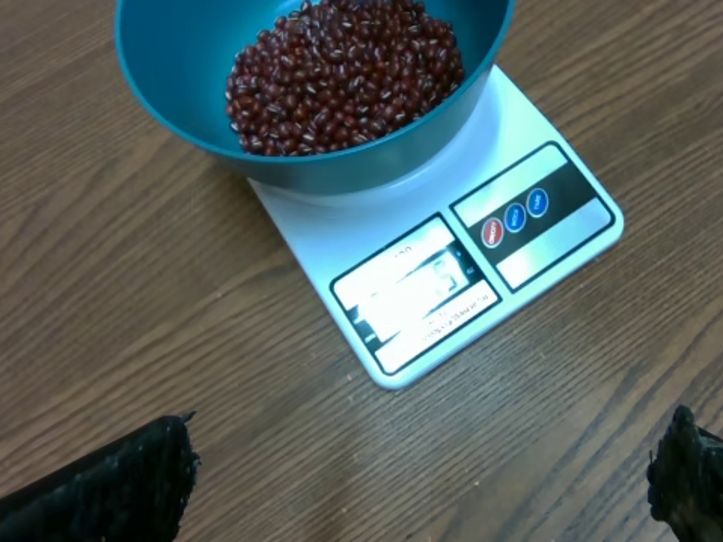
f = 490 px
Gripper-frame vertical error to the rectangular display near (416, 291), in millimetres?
The gripper's vertical error to the rectangular display near (416, 291), expressed in its own frame, is 44 millimetres down.
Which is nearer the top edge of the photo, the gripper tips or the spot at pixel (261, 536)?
The gripper tips are closer to the top edge than the spot at pixel (261, 536).
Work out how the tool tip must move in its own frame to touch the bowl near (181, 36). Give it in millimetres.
121 millimetres to the left, 71 millimetres up and 190 millimetres forward to get there.
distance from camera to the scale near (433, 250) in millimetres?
About 249 millimetres from the camera.
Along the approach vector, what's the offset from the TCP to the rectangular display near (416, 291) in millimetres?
Estimated 144 millimetres.
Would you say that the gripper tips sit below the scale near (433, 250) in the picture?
Yes.
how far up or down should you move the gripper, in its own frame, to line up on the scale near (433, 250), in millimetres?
The gripper's vertical error to the scale near (433, 250), expressed in its own frame, is 27 millimetres down.
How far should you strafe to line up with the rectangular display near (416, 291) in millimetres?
It comes to 8 millimetres to the left.
